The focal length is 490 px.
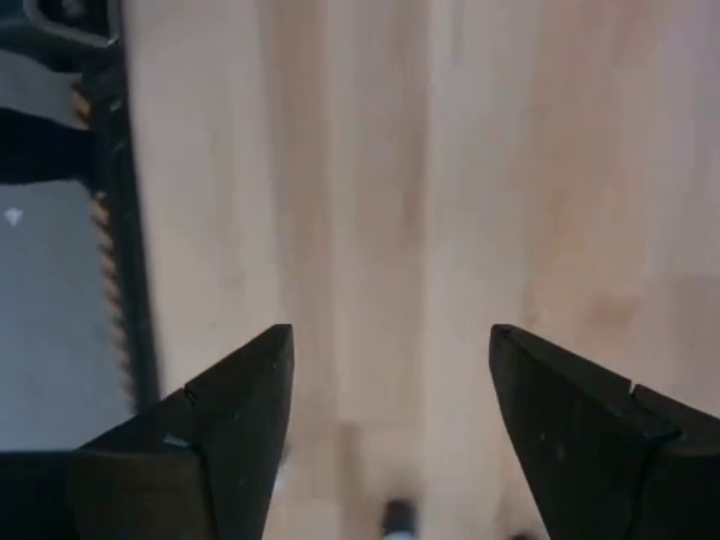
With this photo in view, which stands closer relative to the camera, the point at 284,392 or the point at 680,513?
the point at 680,513

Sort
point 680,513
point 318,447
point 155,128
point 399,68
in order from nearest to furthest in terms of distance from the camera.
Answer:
1. point 680,513
2. point 399,68
3. point 155,128
4. point 318,447

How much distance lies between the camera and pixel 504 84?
0.199 meters

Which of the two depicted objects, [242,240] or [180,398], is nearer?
[180,398]

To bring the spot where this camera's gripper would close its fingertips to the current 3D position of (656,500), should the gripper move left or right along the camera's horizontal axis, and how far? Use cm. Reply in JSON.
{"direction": "right", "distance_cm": 2.7}

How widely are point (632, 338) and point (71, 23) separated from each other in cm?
26.6

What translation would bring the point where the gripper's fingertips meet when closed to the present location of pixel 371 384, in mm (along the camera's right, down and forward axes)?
(-4, 37, 129)

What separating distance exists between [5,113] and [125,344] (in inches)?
5.15

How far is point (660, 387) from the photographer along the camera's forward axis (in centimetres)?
21.3

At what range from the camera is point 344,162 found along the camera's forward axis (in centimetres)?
21.7

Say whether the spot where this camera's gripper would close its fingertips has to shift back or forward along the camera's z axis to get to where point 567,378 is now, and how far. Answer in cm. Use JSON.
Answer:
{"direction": "back", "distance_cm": 2.9}

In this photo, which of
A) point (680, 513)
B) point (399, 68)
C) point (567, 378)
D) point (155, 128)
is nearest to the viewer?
point (680, 513)

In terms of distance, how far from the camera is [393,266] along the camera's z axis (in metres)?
0.223

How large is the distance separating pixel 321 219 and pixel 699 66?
0.162 meters

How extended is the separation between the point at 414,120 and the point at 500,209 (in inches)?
2.07

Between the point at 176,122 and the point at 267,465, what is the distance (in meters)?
0.189

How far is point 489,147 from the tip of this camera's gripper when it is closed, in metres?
0.127

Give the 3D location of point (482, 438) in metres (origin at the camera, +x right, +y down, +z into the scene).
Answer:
(0.058, 0.081, 0.233)

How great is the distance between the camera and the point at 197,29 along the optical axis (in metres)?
0.216

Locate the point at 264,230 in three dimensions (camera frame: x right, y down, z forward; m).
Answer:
(-0.045, -0.019, 0.230)

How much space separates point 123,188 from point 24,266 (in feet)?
0.254

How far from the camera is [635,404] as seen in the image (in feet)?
0.235

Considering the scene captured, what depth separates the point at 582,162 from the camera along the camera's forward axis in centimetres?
20.0

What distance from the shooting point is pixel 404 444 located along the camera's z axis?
242 mm

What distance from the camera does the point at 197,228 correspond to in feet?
0.775

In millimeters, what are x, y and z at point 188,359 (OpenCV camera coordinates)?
(-89, 46, 253)

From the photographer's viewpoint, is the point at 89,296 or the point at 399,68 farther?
the point at 89,296
